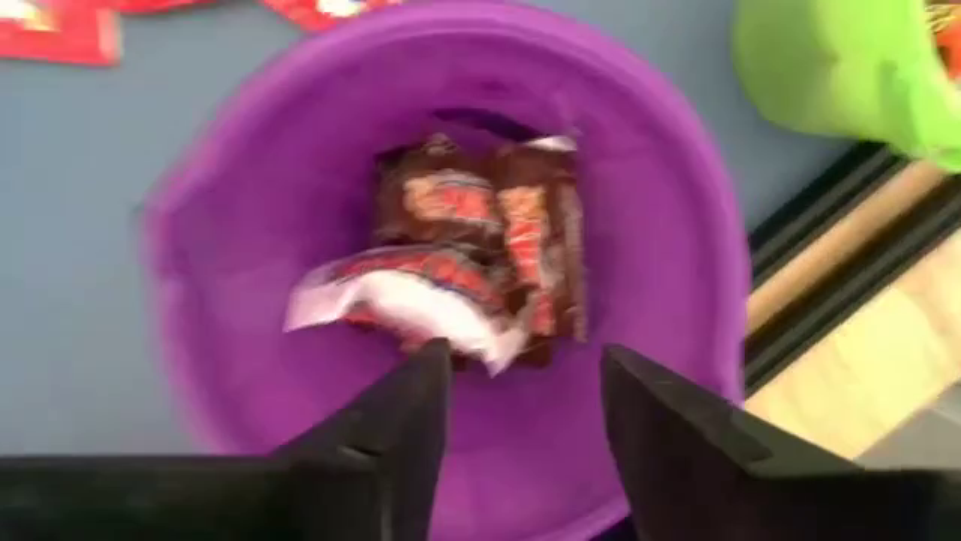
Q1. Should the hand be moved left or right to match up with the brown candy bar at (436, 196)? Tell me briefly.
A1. Left.

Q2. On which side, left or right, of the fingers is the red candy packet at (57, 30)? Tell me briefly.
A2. Hmm, left.

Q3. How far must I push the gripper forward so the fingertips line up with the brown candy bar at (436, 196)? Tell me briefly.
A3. 0.074 m forward.

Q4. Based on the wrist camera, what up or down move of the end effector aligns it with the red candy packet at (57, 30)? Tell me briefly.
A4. Target offset 0.081 m up.

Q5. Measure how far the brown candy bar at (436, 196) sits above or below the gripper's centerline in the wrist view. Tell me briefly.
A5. Target offset 0.021 m up.

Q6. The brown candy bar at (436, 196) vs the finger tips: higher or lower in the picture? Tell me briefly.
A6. The brown candy bar at (436, 196) is higher in the picture.

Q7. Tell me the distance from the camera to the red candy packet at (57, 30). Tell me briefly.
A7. Depth: 0.218 m.

